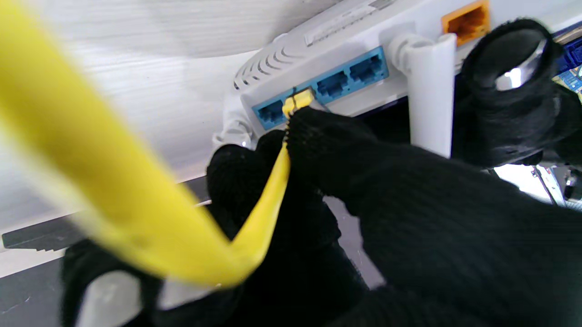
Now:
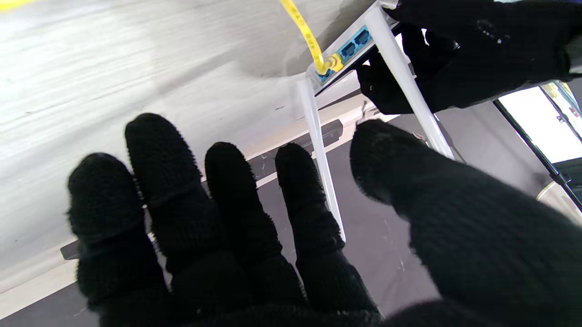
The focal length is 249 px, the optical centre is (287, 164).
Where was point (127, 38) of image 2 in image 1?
[98, 18]
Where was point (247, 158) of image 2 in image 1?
hidden
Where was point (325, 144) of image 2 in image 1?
hidden
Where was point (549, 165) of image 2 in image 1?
hidden
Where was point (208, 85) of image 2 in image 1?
[190, 85]
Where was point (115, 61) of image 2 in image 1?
[82, 42]
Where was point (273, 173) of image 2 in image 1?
hidden
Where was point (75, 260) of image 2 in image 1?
[17, 249]
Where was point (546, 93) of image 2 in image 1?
hidden
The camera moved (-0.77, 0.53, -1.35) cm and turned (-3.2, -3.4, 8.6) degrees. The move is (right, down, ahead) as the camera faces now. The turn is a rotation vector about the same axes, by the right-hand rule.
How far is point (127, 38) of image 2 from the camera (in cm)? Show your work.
Match in image 1: (98, 18)
Lens distortion: small
With the camera's turn undone = (98, 18) rotated by (3.2, 3.4, -8.6) degrees = (95, 35)
Shift in x = 95 - 127 = -32 px
Pixels from centre = 95 - 287 = -192 px
Depth = (focal length * move right - pixels from centre * move ahead) / shift = (249 * (-0.77) - (-192) * (-1.35)) / (-32) = (-191.73 - 259.2) / (-32) = -450.93 / (-32) = 14.1 cm
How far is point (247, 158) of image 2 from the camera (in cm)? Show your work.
Match in image 1: hidden, so can't triangulate
Estimated depth ≈ 52.3 cm
